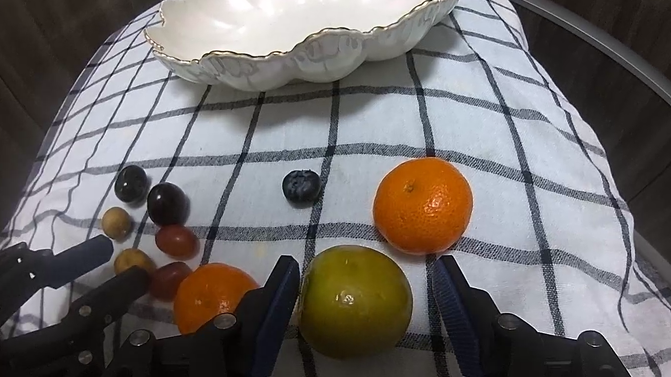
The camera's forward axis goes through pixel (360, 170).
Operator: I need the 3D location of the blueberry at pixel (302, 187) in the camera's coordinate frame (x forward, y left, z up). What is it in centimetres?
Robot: (16.1, 3.5, -0.5)
